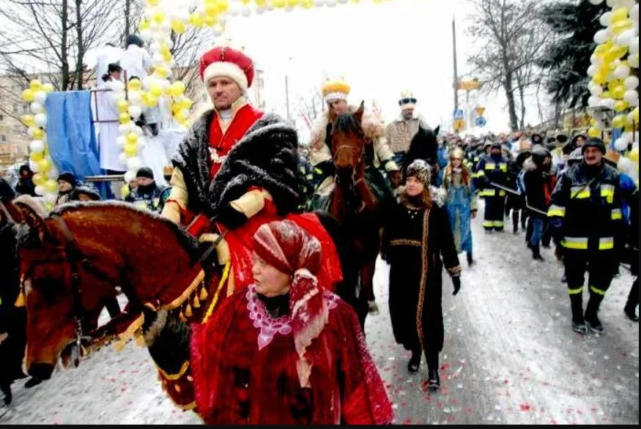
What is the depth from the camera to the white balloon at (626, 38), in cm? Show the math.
Edges: (615, 40), (638, 40)
Physical size parallel to the image plane ≈ 19.1 cm
Size in pixels = 638 − 615 = 23 px
Focal length ≈ 520 px
Depth = focal length × physical size ÷ size in pixels = 520 × 19.1 ÷ 23 = 431.8 cm
